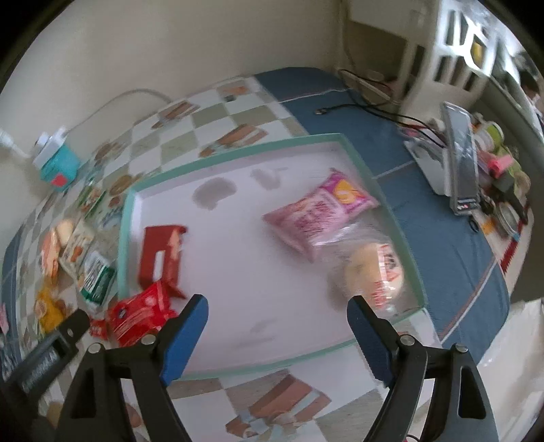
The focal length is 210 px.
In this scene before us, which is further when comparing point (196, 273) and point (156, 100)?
point (156, 100)

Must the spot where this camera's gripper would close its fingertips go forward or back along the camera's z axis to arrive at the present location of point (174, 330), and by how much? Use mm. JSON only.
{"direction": "back", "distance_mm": 54}

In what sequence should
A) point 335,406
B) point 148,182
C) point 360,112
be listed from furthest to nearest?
point 360,112 → point 148,182 → point 335,406

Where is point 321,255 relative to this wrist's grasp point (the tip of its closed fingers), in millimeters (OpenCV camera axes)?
(38, -23, 47)

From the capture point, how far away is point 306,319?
184 millimetres

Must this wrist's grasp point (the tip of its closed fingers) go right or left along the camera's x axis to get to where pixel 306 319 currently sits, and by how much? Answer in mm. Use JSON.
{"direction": "right", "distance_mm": 28}

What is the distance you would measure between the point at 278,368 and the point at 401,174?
28.9 cm

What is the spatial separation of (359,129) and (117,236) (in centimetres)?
40.3

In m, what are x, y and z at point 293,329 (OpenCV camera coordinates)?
(0.016, 0.083, 0.181)

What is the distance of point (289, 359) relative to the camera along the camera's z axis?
17.0 centimetres

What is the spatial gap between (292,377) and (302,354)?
0.025 m

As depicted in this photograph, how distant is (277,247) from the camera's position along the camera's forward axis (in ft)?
0.696

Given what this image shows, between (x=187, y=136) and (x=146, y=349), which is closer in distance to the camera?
(x=146, y=349)

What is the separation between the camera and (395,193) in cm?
23.8

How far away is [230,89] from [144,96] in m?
0.198

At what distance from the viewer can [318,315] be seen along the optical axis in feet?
0.605

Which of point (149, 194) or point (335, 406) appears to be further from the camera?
point (149, 194)

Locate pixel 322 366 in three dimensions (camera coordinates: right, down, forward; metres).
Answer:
(0.043, 0.118, 0.165)

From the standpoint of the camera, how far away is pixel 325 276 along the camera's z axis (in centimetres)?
19.8

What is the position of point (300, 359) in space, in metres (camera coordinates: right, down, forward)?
(0.022, 0.109, 0.167)

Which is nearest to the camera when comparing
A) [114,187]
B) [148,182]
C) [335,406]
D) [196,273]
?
[335,406]

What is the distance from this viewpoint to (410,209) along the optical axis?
228 mm

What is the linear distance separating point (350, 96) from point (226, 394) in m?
0.516

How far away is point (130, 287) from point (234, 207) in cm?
15.2

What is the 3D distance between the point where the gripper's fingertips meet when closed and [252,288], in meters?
0.072

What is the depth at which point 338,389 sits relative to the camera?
153mm

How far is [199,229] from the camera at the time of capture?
22.4cm
